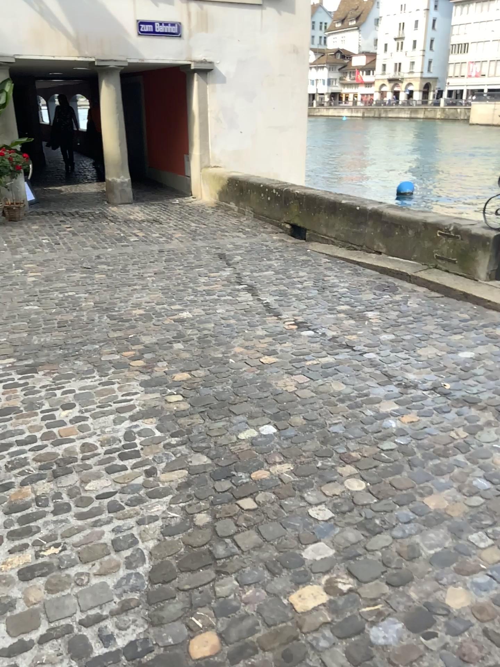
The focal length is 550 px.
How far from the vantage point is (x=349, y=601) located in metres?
1.79

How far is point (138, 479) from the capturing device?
2.38m

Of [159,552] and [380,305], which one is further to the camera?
[380,305]

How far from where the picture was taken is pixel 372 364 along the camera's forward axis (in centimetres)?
354

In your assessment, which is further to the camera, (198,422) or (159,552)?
(198,422)

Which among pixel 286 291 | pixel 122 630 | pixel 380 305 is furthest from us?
pixel 286 291

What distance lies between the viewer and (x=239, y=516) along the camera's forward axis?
218cm

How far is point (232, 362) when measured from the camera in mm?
3525

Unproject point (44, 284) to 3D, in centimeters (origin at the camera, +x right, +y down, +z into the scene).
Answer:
(-182, -38, 494)

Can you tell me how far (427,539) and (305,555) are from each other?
1.55ft

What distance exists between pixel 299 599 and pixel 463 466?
3.65 feet

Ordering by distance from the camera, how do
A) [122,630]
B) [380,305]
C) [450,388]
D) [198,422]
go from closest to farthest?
1. [122,630]
2. [198,422]
3. [450,388]
4. [380,305]

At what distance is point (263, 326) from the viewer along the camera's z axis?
13.6ft

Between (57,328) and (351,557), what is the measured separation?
2752mm

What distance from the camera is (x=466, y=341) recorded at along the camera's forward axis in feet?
12.9

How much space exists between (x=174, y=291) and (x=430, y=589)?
344 centimetres

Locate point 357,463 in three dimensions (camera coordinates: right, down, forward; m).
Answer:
(0.49, 0.62, 2.52)

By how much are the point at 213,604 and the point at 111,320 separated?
269cm

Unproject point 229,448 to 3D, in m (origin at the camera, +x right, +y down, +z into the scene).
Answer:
(-0.09, 0.58, 2.62)

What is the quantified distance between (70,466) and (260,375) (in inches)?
51.1

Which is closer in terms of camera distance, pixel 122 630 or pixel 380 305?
pixel 122 630

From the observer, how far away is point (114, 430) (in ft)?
9.00

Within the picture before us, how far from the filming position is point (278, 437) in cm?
272
